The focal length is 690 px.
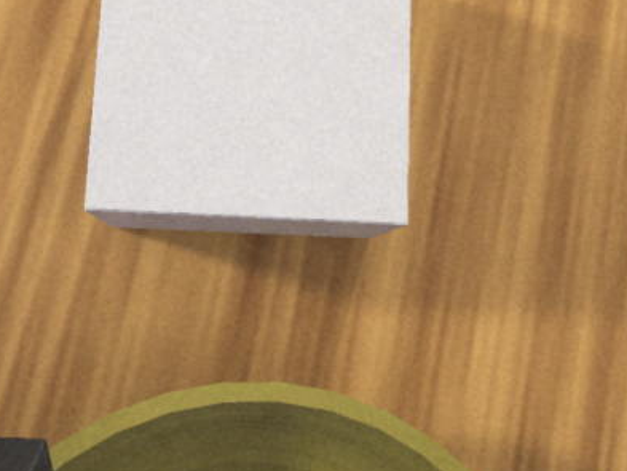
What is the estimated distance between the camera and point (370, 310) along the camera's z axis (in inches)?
5.47

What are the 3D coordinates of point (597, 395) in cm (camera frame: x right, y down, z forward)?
(5.8, 3.2, 14.4)

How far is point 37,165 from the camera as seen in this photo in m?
0.13

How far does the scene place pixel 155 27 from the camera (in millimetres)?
108

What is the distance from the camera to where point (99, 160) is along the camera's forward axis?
0.10 m

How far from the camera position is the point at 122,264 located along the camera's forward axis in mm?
133

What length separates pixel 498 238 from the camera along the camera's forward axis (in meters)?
0.14

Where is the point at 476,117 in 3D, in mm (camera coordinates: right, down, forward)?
(34, -25, 145)

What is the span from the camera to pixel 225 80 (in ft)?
0.36

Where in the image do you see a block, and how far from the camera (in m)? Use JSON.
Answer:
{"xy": [252, 61], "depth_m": 0.110}

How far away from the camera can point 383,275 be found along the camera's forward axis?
0.14m
